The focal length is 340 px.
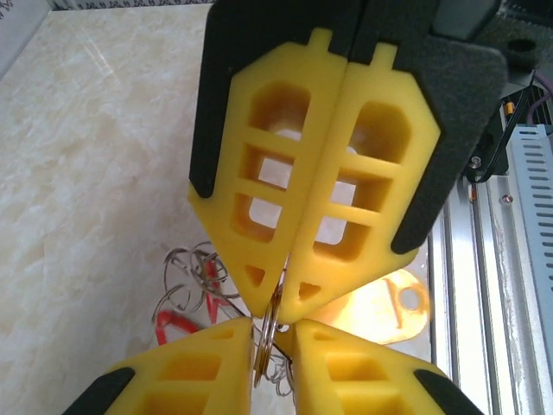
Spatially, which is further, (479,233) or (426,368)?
(479,233)

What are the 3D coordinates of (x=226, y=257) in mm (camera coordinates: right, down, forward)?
(-10, 11, 79)

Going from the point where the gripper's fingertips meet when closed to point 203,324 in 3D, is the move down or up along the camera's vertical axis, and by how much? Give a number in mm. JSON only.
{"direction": "down", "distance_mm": 81}

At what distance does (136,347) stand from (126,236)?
13.0cm

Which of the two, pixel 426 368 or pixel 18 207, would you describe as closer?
pixel 426 368

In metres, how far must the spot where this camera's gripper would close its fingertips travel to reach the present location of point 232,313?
0.259

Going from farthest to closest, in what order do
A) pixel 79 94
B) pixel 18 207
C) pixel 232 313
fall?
pixel 79 94 → pixel 18 207 → pixel 232 313

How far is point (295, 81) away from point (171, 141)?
43.4cm

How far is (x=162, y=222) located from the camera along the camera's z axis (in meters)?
0.407

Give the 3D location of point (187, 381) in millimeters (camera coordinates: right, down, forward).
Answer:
(-15, 31, 61)

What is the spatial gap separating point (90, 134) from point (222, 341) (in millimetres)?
514

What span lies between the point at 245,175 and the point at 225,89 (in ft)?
0.062

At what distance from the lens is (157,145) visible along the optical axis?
467 millimetres

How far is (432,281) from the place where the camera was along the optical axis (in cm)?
32.9

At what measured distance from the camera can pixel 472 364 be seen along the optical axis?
29.1 cm

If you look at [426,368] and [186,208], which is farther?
[186,208]

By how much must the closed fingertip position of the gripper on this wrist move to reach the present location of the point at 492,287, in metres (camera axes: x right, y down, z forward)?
(0.209, 0.039, 0.224)

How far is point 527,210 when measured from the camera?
34.6cm

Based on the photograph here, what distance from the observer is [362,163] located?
0.216 feet

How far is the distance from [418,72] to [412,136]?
0.036 ft

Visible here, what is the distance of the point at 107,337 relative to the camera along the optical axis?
35.2 cm

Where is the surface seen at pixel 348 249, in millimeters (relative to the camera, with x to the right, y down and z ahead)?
(18, 9, 79)

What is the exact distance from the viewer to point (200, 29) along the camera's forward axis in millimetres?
578

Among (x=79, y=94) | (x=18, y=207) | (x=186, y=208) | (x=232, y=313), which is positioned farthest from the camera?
(x=79, y=94)

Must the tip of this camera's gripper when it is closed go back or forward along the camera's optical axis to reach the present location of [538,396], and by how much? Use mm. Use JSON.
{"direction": "forward", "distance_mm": 181}

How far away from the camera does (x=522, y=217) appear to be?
0.344 meters

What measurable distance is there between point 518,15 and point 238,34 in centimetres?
6.5
